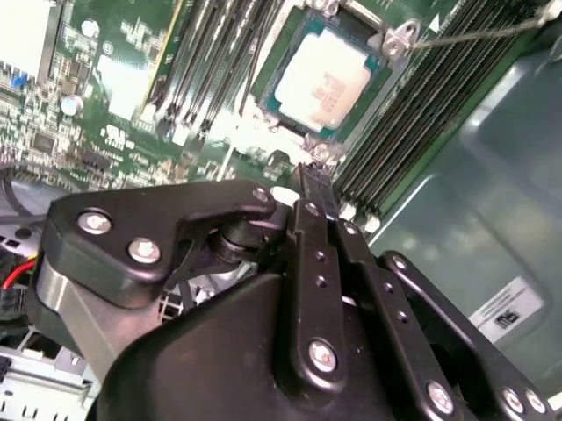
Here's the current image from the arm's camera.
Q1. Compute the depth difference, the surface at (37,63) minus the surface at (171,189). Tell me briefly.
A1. Something like 9 cm.

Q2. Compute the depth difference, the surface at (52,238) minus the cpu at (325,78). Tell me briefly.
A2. Something like -12 cm.

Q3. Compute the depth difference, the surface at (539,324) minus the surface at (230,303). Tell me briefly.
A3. Something like 6 cm.

